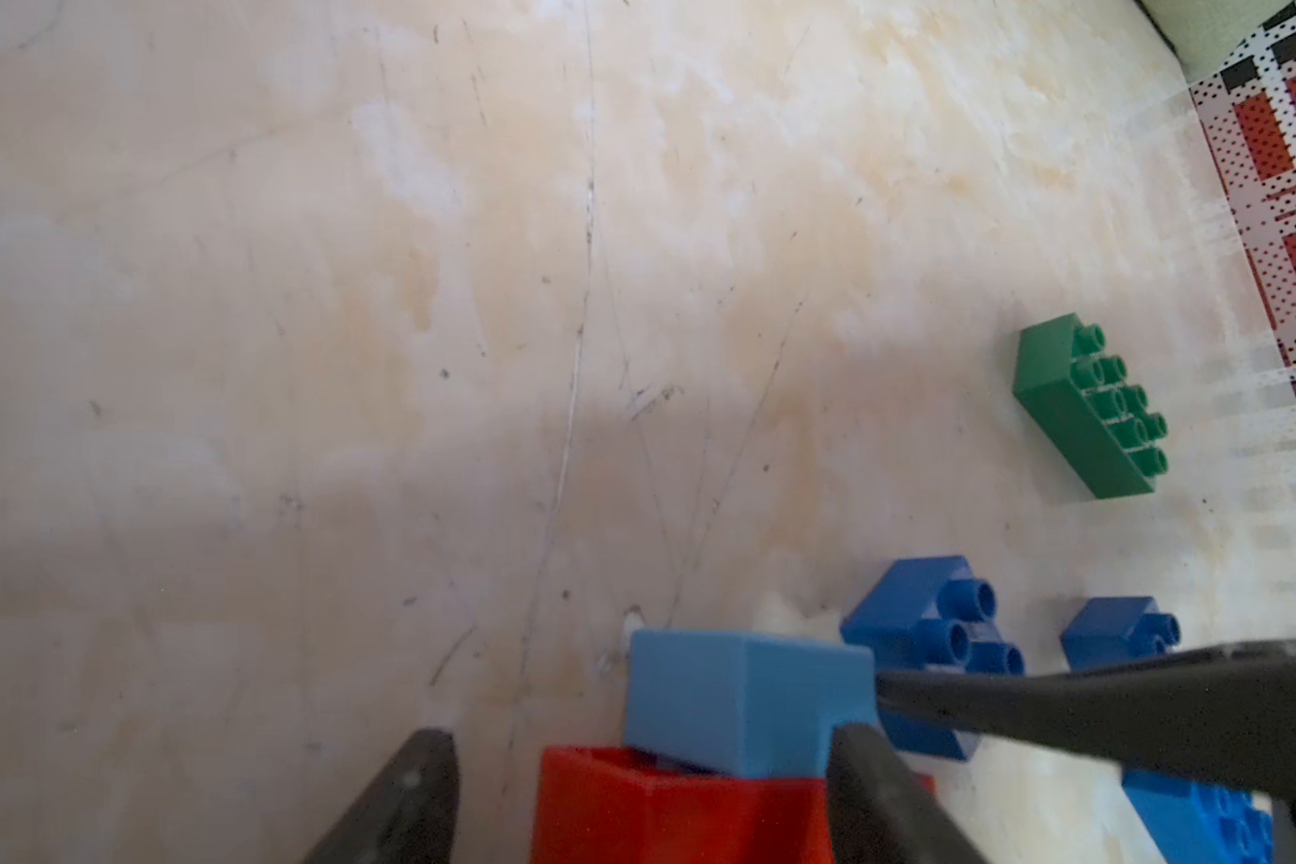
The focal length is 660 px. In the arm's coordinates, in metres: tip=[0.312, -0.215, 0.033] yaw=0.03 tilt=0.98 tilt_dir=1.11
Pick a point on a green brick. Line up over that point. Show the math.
Green brick: pixel (1073, 389)
Where the gripper would land: (639, 761)
Offset right in the picture ≈ 0.181 m
Offset up in the picture ≈ 0.093 m
Picture right, in the arm's axes = (cos(yaw), sin(yaw)) = (cos(0.03), sin(0.03)) = (1.000, 0.030)
Picture up, in the arm's axes = (-sin(yaw), cos(yaw)) = (-0.030, 1.000)
Move = offset right · picture right + offset up · picture up = 0.181 · (1.000, 0.030) + 0.093 · (-0.030, 1.000) = (0.178, 0.098) m
New position = tip + move = (0.312, -0.215) + (0.178, 0.098) = (0.490, -0.117) m
Distance to move = √(0.178² + 0.098²) = 0.203 m
Lined up to begin with (within 0.02 m)? 0.203 ≥ 0.02, so no
